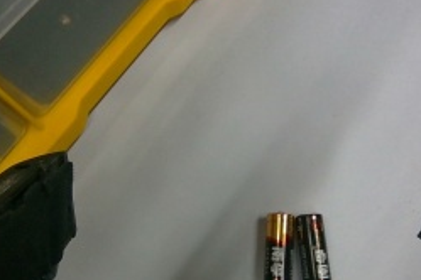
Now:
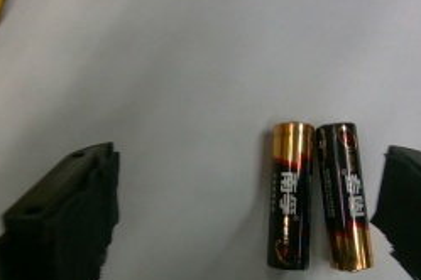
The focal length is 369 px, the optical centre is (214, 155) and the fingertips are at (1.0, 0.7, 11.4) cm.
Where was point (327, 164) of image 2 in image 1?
[303, 242]
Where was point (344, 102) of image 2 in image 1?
[314, 199]
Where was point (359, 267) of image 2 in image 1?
out of view
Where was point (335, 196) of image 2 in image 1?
[309, 264]
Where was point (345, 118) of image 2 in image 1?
[315, 211]
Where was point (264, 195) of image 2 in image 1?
[260, 263]
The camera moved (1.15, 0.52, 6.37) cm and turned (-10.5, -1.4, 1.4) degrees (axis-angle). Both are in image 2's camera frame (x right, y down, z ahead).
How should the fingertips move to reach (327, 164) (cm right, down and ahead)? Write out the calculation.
In image 1: (303, 242)
Lens distortion: small
Without the rotation = (303, 242) rotated by (10.5, 1.4, -1.4) degrees = (311, 171)
Disparity in x = 311 - 327 = -16 px
Pixels from centre = 311 - 214 = 97 px
Depth = (focal length * move right - pixels from centre * move ahead) / disparity = (369 * 1.15 - 97 * 6.37) / (-16) = (424.35 - 617.89) / (-16) = -193.54 / (-16) = 12.1 cm
Right of the camera = (x - centre x) * depth / focal length = (327 - 214) * 12.1 / 369 = 3.7 cm
Down from the camera = (y - centre y) * depth / focal length = (164 - 155) * 12.1 / 369 = 0.3 cm
Offset = (right, down, depth) - fingertips = (3.7, 0.3, 12.1) - (1.0, 0.7, 11.4) = (2.7, -0.4, 0.7) cm
Between the fingers? maybe
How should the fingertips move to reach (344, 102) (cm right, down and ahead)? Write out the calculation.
In image 1: (314, 199)
Lens distortion: small
Without the rotation = (314, 199) rotated by (10.5, 1.4, -1.4) degrees = (324, 129)
Disparity in y = 129 - 102 = 27 px
Pixels from centre = 129 - 155 = -26 px
Depth = (focal length * move down - pixels from centre * move ahead) / disparity = (369 * 0.52 - (-26) * 6.37) / 27 = (191.88 - (-165.62)) / 27 = 357.5 / 27 = 13.2 cm
Right of the camera = (x - centre x) * depth / focal length = (344 - 214) * 13.2 / 369 = 4.7 cm
Down from the camera = (y - centre y) * depth / focal length = (102 - 155) * 13.2 / 369 = -1.9 cm
Offset = (right, down, depth) - fingertips = (4.7, -1.9, 13.2) - (1.0, 0.7, 11.4) = (3.7, -2.6, 1.8) cm
Between the fingers? no
